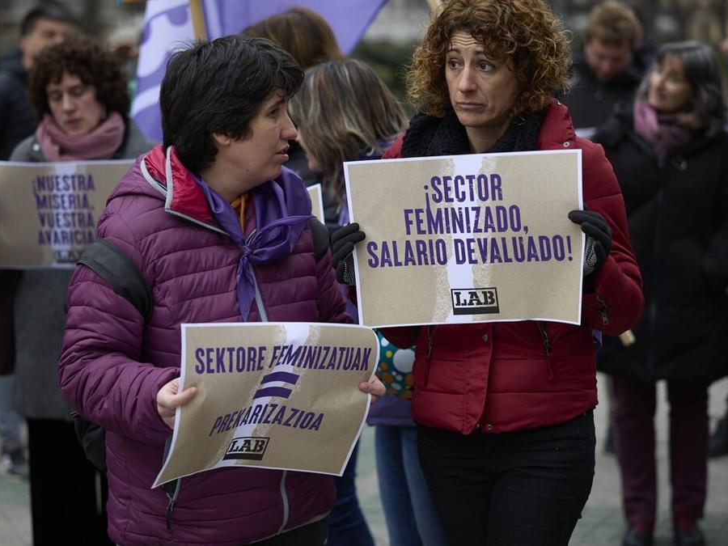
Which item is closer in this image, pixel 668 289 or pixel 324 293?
pixel 324 293

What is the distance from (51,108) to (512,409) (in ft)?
7.84

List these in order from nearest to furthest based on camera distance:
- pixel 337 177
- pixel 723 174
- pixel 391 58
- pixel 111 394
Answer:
1. pixel 111 394
2. pixel 337 177
3. pixel 723 174
4. pixel 391 58

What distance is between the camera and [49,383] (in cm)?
450

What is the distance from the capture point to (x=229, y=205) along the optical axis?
3.00m

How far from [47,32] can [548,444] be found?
4.51 m

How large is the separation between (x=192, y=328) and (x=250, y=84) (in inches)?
24.3

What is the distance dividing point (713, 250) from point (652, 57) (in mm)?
3026

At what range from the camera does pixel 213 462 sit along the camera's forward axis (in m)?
2.85

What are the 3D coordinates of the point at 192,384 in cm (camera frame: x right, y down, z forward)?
(-36, 24, 267)

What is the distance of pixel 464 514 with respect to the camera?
323cm

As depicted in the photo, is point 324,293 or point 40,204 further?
point 40,204

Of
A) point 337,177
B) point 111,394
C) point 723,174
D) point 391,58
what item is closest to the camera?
point 111,394

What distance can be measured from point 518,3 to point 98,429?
4.90 ft

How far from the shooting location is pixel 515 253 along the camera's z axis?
10.0ft

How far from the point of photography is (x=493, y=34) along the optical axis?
122 inches

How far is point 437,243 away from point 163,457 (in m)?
0.83

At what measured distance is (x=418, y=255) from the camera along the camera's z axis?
3.10 m

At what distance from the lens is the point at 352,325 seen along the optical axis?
9.34 feet

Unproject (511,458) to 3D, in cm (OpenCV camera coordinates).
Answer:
(37, 46, 315)

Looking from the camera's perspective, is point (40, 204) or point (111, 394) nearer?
point (111, 394)

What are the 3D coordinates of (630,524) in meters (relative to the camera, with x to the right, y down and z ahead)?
(1.13, 1.07, 5.37)

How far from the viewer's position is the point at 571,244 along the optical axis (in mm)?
2997
